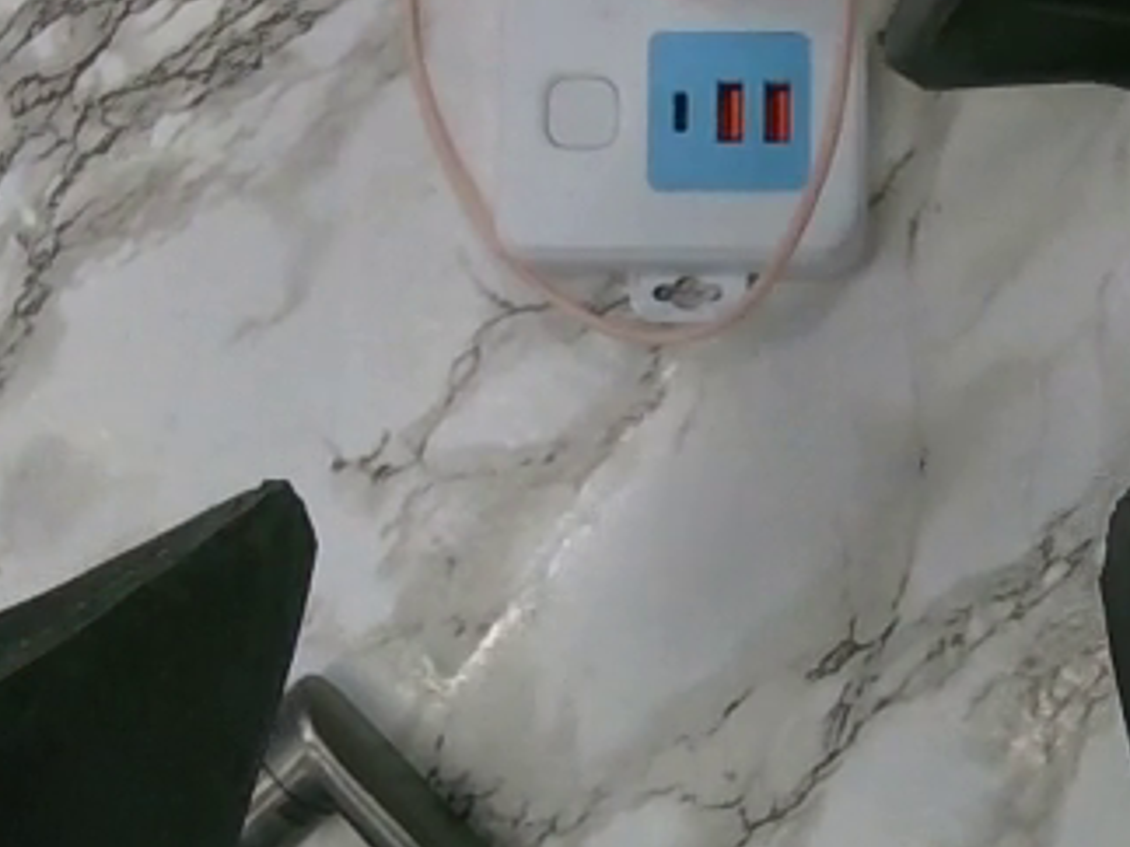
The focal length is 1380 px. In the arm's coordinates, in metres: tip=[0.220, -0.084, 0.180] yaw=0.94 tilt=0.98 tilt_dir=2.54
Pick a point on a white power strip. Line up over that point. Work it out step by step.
White power strip: pixel (662, 106)
Going straight down, the gripper lands at: (779, 516)
Offset right in the picture ≈ -0.022 m
Offset up in the picture ≈ 0.086 m
Picture right, in the arm's axes = (cos(yaw), sin(yaw)) = (cos(0.94), sin(0.94)) = (0.590, 0.808)
Picture up, in the arm's axes = (-sin(yaw), cos(yaw)) = (-0.808, 0.590)
Move = offset right · picture right + offset up · picture up = -0.022 · (0.590, 0.808) + 0.086 · (-0.808, 0.590) = (-0.082, 0.033) m
New position = tip + move = (0.220, -0.084) + (-0.082, 0.033) = (0.138, -0.051) m
Length of the move = √((-0.082)² + 0.033²) = 0.088 m
Lined up to begin with (within 0.02 m)? 0.088 ≥ 0.02, so no
